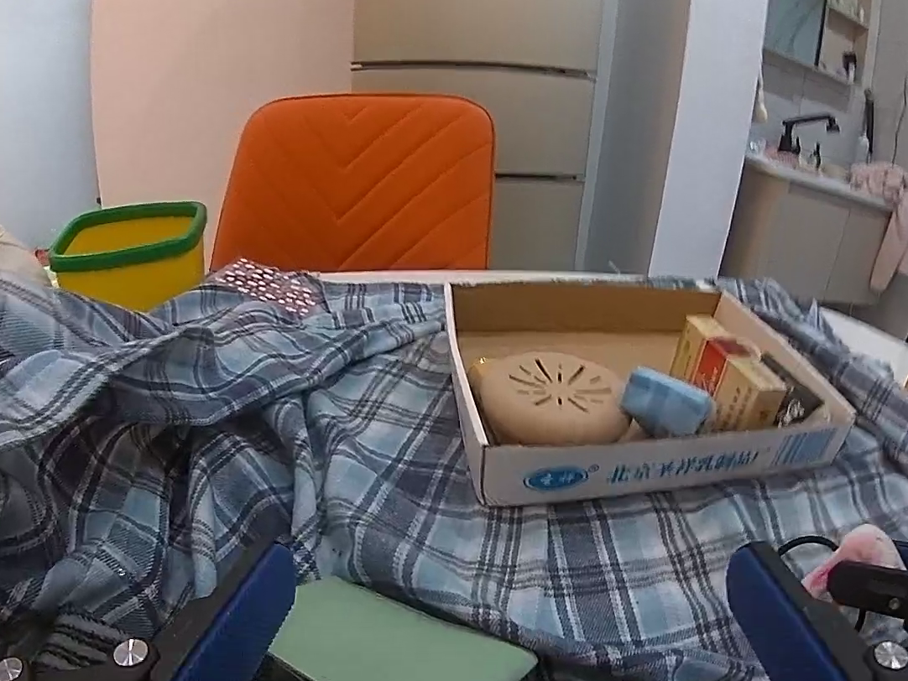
### Which side of the yellow bin @ (133, 256) would you tap to send it away from the middle of the picture, left or right?
Right

### After spinning the image a half circle, would the blue tissue pack lie left or right of centre?
Left

### Which arrow key, left or right, moves a cursor on this image from the blue tissue pack toward the green pouch?
Left

### If depth keying removed only the more distant of the green pouch and the blue tissue pack, would the blue tissue pack stay in the picture?
No

### When painting this scene from back to front, would the blue tissue pack be painted after the green pouch?
No

### For someone behind the camera facing the same way, is the cardboard box @ (623, 328) on their right-hand side?
Yes

